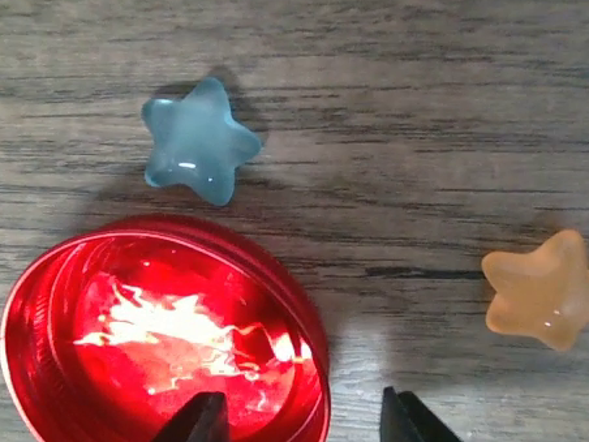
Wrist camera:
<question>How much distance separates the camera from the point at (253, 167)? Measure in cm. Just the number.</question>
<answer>9.1</answer>
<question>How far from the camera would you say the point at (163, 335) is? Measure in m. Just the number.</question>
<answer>0.101</answer>
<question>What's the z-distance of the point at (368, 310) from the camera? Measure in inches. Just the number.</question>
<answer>3.8</answer>
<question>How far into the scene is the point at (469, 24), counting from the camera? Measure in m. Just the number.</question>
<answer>0.078</answer>
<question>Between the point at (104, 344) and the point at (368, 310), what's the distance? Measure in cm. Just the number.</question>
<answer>5.5</answer>
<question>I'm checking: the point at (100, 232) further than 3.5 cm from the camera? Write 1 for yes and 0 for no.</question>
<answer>1</answer>
